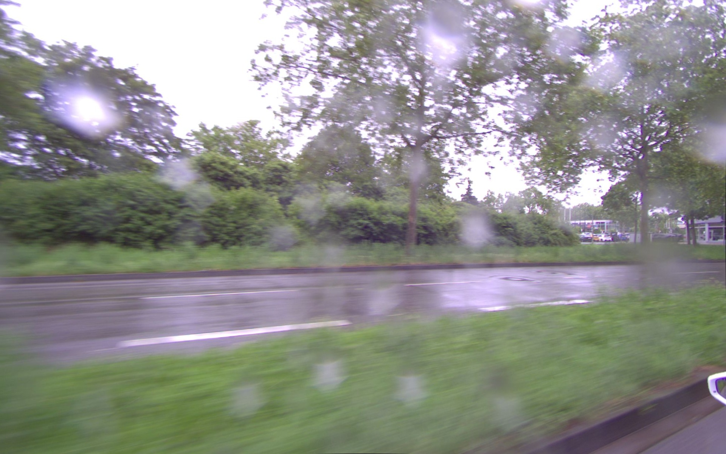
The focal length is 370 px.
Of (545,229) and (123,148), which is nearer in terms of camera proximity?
(123,148)

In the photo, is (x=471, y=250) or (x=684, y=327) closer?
(x=684, y=327)

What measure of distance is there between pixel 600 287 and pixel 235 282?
9460 millimetres

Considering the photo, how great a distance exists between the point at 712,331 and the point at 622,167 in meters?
22.5

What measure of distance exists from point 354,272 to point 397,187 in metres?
28.9

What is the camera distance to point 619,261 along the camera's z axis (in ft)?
59.7

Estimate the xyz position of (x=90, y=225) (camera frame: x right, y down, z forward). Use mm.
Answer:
(-12340, -180, 16701)

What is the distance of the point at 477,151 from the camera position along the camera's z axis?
17.7 m

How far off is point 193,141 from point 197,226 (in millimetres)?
15552

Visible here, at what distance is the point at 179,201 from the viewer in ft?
61.5

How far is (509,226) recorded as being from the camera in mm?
29929

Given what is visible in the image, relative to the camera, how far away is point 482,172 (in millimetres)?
17882

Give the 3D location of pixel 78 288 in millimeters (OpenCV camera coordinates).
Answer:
(-7412, 1462, 9594)

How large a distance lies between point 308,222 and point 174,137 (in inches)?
473

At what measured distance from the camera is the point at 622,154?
23.0 m

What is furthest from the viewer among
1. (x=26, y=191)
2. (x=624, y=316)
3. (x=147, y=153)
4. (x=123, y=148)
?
(x=147, y=153)

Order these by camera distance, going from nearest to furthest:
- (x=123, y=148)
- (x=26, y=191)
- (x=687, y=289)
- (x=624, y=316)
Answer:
(x=624, y=316)
(x=687, y=289)
(x=26, y=191)
(x=123, y=148)

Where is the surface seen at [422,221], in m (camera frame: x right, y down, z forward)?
(4.01, -0.53, 26.13)

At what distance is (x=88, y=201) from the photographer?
56.1 feet

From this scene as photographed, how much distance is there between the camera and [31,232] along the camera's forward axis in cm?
1506

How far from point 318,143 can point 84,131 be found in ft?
54.0

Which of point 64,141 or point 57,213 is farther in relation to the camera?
point 64,141

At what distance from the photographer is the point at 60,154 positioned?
20296 mm
